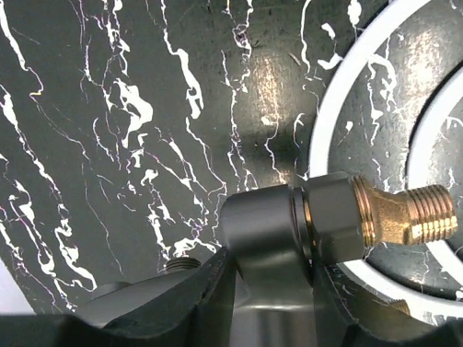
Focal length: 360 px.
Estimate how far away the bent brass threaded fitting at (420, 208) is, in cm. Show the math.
True size ≈ 3.3 cm
Edges: (360, 211), (454, 207)
Size in the image = √((454 - 360)² + (211 - 207)²) = 94 px
Depth = focal length · true size / size in the image = 360 · 3.3 / 94 = 12.6 cm
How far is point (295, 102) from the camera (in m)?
0.27
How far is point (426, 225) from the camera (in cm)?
12.2
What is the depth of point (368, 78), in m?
0.25
